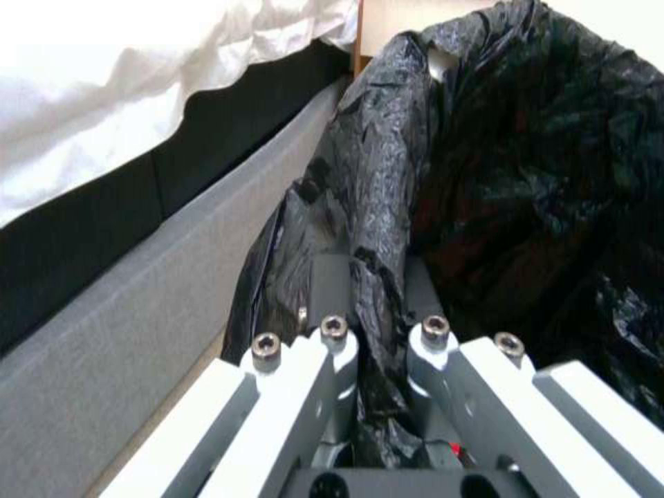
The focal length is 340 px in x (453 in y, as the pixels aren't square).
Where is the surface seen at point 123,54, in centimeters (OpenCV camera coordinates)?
(-16.6, -11.6, 26.6)

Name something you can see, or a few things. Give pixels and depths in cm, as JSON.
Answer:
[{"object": "trash bin", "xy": [539, 172], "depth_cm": 18.6}, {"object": "crinkled black bag", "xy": [380, 208], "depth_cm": 10.7}]

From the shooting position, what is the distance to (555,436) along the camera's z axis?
61mm

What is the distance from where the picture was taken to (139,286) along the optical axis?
1.294 feet

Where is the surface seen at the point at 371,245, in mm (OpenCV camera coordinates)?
(12, -1, 103)

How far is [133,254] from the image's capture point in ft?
1.257

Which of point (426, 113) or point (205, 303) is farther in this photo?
point (205, 303)

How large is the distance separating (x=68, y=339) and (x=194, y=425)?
1.142ft

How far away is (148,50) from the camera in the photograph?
0.284 meters

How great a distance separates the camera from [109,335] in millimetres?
370

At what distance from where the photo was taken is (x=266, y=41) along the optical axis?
0.526 meters

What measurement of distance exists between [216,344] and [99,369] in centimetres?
20.7

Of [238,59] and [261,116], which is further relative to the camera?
[261,116]

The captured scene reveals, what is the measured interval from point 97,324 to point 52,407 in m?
0.068

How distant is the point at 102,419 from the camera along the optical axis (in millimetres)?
385

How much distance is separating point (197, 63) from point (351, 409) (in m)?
0.356

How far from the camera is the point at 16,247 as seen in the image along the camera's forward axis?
0.885ft
